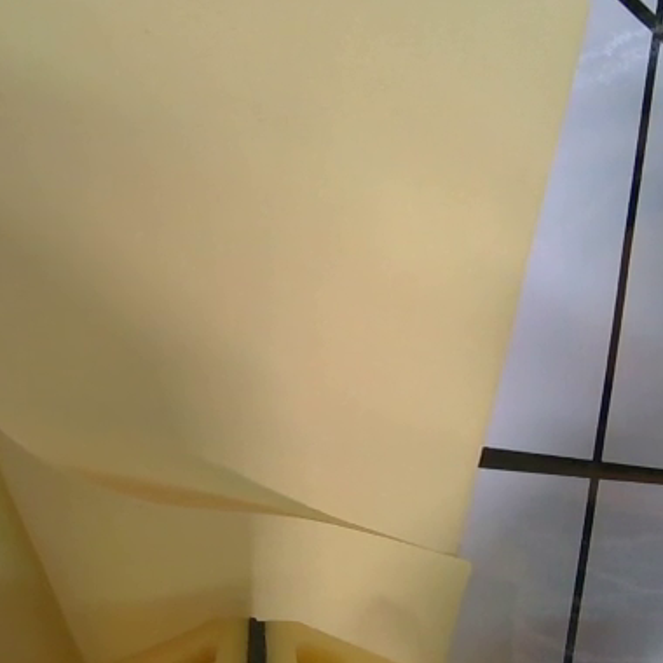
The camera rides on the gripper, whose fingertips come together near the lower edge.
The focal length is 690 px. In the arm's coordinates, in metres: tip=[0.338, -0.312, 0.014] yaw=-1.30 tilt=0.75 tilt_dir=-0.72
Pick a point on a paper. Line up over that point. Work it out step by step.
Paper: pixel (252, 293)
Where the gripper would land: (234, 639)
Offset right in the picture ≈ 0.002 m
Offset up in the picture ≈ 0.048 m
Picture right, in the arm's axes = (cos(yaw), sin(yaw)) = (cos(-1.30), sin(-1.30)) = (0.267, -0.964)
Picture up, in the arm's axes = (-sin(yaw), cos(yaw)) = (0.964, 0.267)
Move = offset right × picture right + offset up × picture up = 0.002 × (0.267, -0.964) + 0.048 × (0.964, 0.267) = (0.047, 0.011) m
Target = tip + move = (0.338, -0.312) + (0.047, 0.011) = (0.385, -0.301) m
Distance to move = √(0.047² + 0.011²) = 0.048 m
Lined up before moving (within 0.02 m)? 0.048 ≥ 0.02, so no
